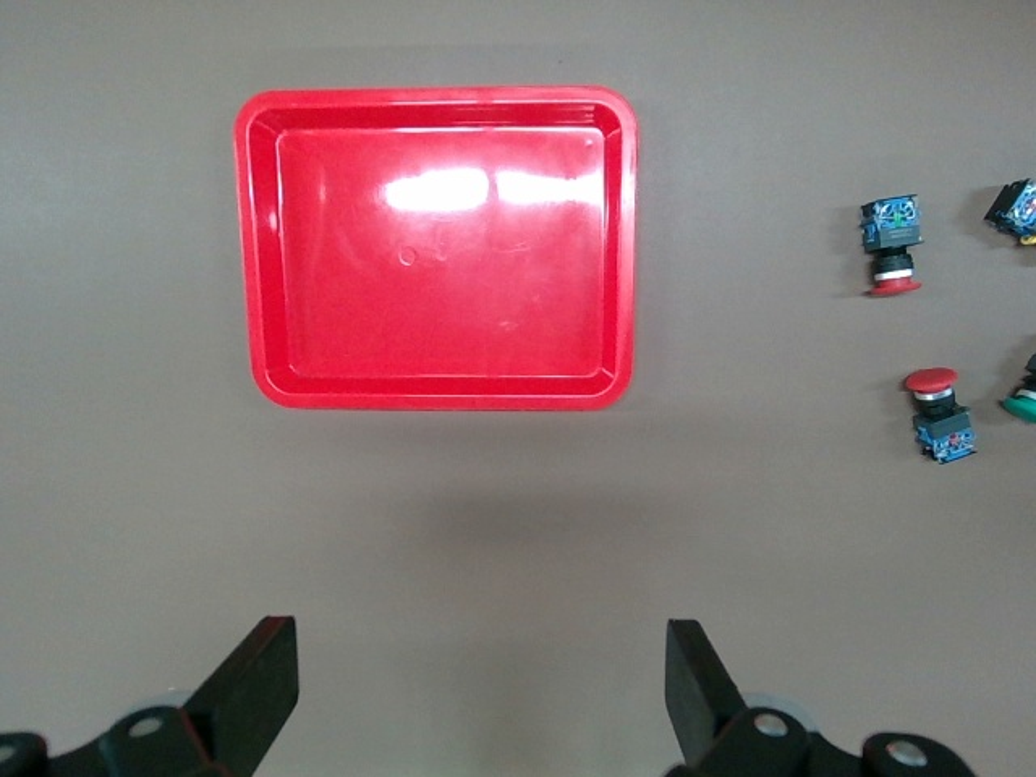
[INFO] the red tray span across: 33 cm.
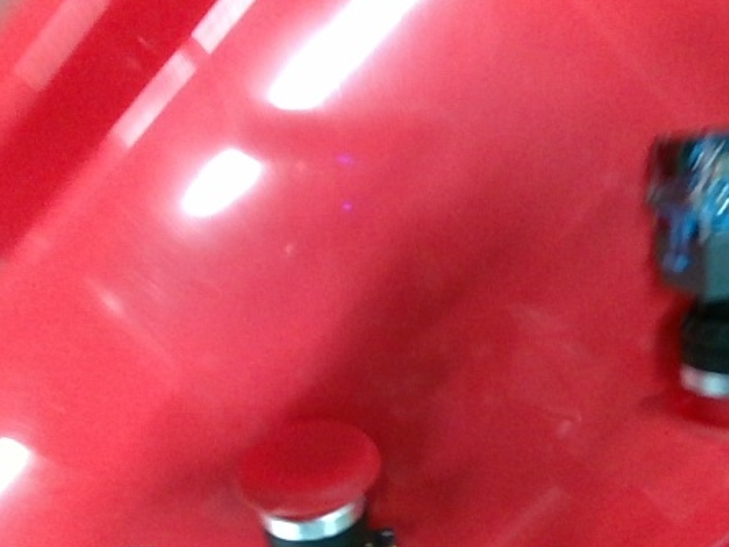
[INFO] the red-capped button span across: 4 cm.
